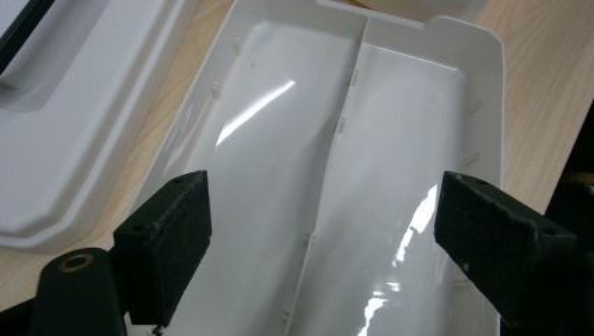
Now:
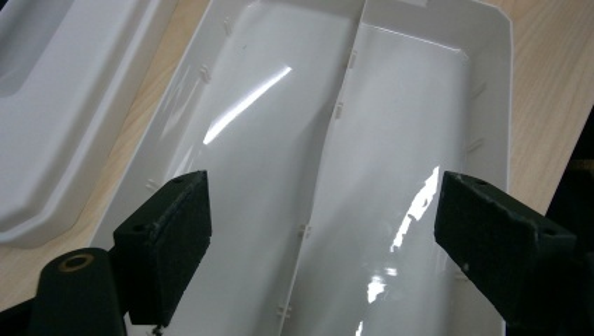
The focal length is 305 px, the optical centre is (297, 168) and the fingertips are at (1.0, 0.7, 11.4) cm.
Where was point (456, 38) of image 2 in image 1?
[452, 58]
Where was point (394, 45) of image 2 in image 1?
[394, 64]
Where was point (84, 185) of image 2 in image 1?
[102, 194]
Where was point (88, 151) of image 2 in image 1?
[107, 163]
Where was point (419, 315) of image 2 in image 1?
[419, 323]
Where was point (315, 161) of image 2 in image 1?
[320, 173]
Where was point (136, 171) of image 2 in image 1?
[152, 182]
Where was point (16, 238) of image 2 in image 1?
[37, 244]
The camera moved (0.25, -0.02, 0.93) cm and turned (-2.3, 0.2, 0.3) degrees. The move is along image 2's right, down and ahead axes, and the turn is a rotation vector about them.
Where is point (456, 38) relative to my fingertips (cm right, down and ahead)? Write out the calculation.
In image 1: (452, 58)
Lens distortion: small
With the camera's turn undone = (452, 58) rotated by (2.3, -0.2, -0.3) degrees = (452, 43)
Disparity in y = 43 - 38 = 5 px, too small to triangulate
Estimated depth ≈ 20.0 cm
Right of the camera = (x - centre x) · depth / focal length = (456 - 297) · 20.0 / 305 = 10.4 cm
Down from the camera = (y - centre y) · depth / focal length = (38 - 168) · 20.0 / 305 = -8.5 cm
From the fingertips = (right, down, depth) - fingertips = (10.4, -8.5, 20.0) - (1.0, 0.7, 11.4) = (9.4, -9.2, 8.6) cm
If I closed now, would that point be between the fingertips? no
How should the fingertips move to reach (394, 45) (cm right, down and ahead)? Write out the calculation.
In image 1: (394, 64)
Lens distortion: small
With the camera's turn undone = (394, 64) rotated by (2.3, -0.2, -0.3) degrees = (394, 50)
Disparity in y = 50 - 45 = 5 px, too small to triangulate
Estimated depth ≈ 20.5 cm
Right of the camera = (x - centre x) · depth / focal length = (394 - 297) · 20.5 / 305 = 6.5 cm
Down from the camera = (y - centre y) · depth / focal length = (45 - 168) · 20.5 / 305 = -8.3 cm
From the fingertips = (right, down, depth) - fingertips = (6.5, -8.3, 20.5) - (1.0, 0.7, 11.4) = (5.5, -9.0, 9.1) cm
If I closed now, would that point be between the fingertips? no
